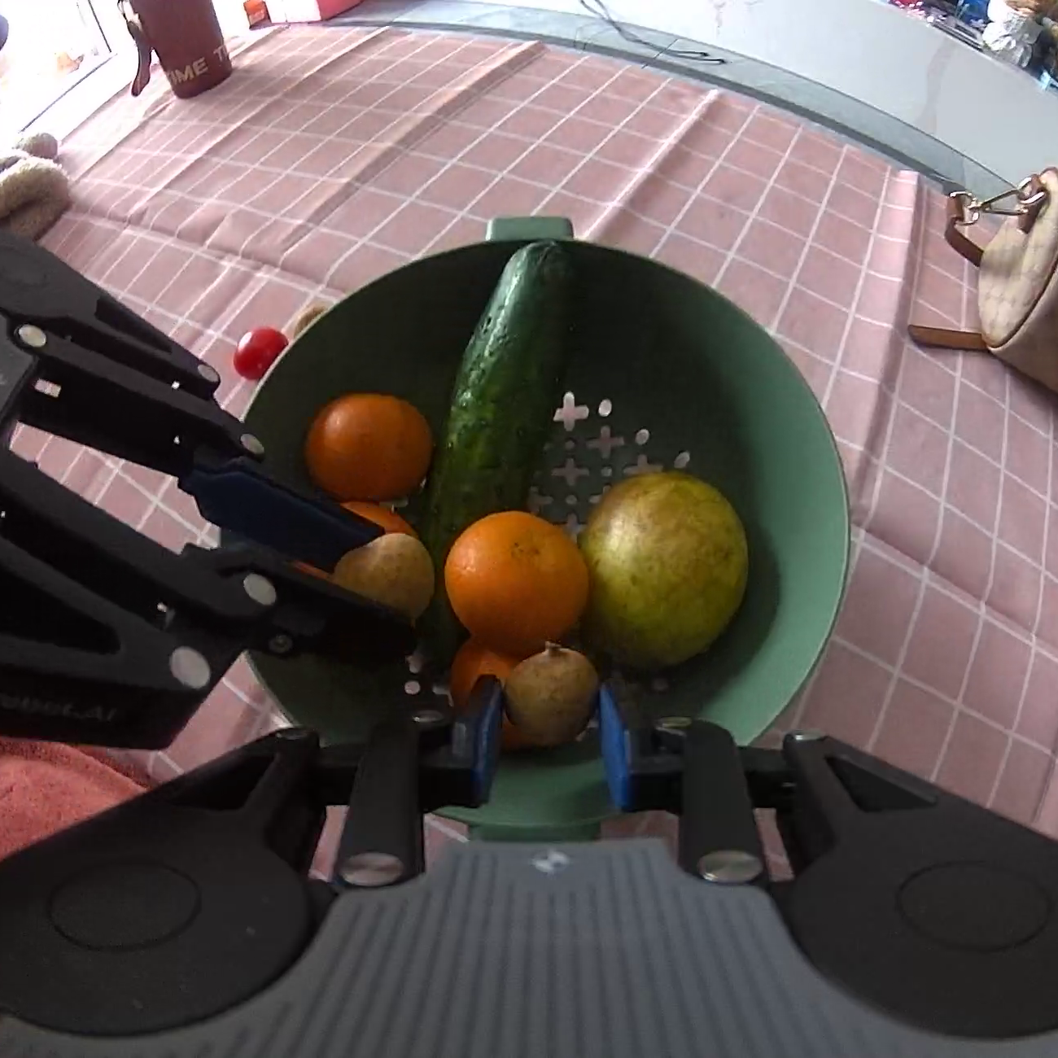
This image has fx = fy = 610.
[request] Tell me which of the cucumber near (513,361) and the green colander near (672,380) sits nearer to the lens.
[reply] the cucumber
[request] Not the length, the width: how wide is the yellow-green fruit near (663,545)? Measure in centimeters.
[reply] 5.1 centimeters
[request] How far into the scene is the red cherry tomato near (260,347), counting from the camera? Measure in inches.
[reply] 10.2 inches
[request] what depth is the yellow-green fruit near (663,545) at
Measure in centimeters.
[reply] 18.2 centimeters
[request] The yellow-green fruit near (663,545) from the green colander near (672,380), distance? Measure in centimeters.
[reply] 8.3 centimeters
